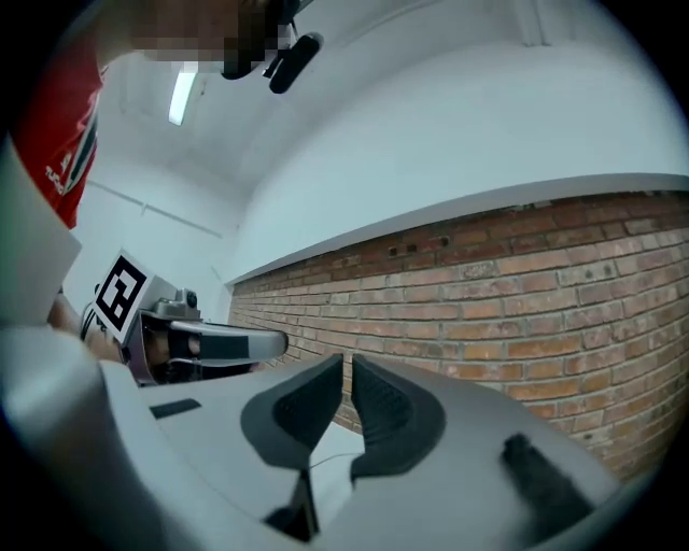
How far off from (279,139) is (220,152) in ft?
3.382

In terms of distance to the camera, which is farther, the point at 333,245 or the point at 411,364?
the point at 333,245

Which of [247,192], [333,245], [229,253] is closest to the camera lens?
[333,245]

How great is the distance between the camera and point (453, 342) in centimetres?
40.9

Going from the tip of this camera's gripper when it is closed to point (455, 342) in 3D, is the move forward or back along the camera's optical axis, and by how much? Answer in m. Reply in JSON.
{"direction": "forward", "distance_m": 0.298}

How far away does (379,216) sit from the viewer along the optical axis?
1.759 ft

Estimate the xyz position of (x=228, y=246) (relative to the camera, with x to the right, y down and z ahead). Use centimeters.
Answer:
(-184.5, -44.0, 221.7)

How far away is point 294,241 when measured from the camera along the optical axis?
2.869ft

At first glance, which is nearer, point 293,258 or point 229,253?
point 293,258

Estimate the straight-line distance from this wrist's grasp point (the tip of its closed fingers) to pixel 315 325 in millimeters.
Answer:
736

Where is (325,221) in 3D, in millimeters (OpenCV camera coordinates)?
(-95, -251, 734)

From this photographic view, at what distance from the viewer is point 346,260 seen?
0.785m

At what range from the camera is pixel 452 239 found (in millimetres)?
491

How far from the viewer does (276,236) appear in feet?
3.544

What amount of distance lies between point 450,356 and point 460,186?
0.497 metres

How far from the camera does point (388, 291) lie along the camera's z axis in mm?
599

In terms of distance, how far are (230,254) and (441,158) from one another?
275.1 centimetres

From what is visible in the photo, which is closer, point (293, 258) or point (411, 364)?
point (411, 364)

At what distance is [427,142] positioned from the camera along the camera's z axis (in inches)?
19.06

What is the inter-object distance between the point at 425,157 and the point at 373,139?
1.310ft

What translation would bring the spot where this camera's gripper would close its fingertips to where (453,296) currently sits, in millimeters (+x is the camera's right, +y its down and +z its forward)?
(340, 14, 341)

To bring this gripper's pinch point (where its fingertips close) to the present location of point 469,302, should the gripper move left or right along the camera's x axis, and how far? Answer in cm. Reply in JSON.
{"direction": "right", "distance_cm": 37.5}

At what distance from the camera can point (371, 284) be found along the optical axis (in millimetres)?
655

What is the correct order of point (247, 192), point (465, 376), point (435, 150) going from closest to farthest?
point (465, 376)
point (435, 150)
point (247, 192)

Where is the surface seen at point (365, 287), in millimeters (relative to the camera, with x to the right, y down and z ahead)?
(81, 54, 671)

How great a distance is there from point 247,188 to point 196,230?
3.943ft

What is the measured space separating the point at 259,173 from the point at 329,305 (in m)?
2.673
